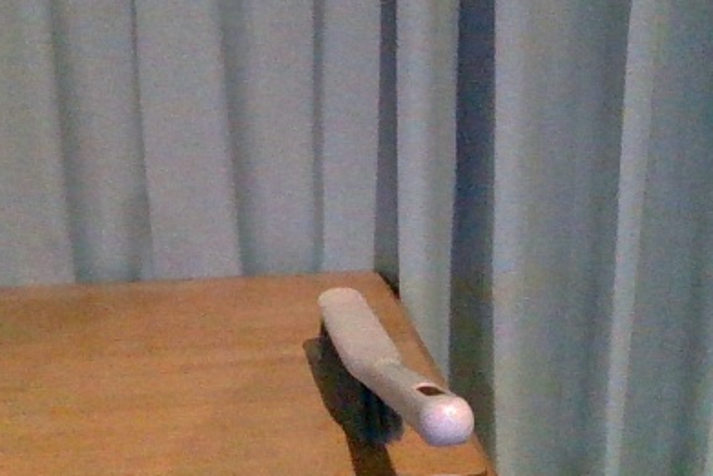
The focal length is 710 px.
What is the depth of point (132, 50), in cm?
74.7
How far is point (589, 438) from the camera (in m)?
0.841
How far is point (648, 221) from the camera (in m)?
0.813
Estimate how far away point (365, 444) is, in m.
0.483
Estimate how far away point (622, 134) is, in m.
0.749
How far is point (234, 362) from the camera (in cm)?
66.2
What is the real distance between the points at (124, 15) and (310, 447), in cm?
48.2
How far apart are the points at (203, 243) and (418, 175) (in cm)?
26.2
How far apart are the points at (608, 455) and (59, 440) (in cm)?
64.0
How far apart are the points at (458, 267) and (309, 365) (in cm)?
33.0
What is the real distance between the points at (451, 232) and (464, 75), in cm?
20.1
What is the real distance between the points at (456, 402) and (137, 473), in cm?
22.4
